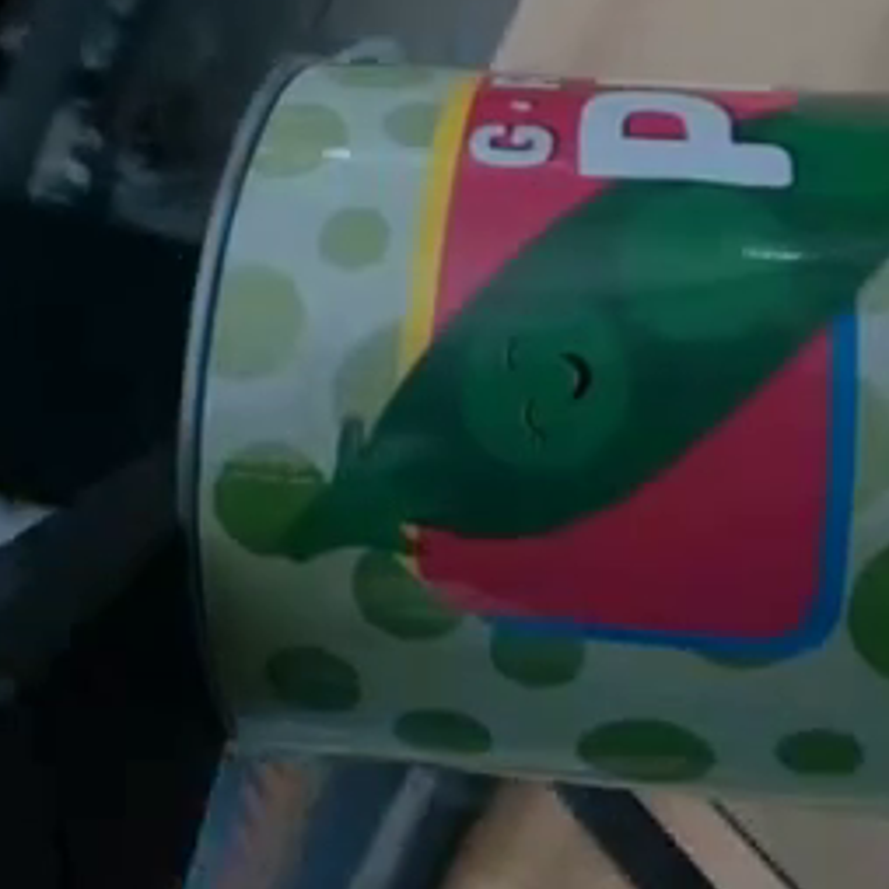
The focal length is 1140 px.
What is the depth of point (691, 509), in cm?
7.5
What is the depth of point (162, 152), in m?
3.10
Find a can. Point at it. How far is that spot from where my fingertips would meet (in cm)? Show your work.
Where the fingertips would meet: pixel (574, 481), depth ≈ 11.0 cm
Can: pixel (614, 393), depth ≈ 7.5 cm
Forward = object depth − fingertip depth = 7.5 − 11.0 = -3.5 cm
Right of the fingertips ≈ -0.1 cm
Down from the fingertips ≈ -1.2 cm
Straight-line distance = √(forward² + right² + down²) = √((-3.5)² + (-0.1)² + (-1.2)²) = 3.7 cm
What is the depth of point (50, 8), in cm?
234.7
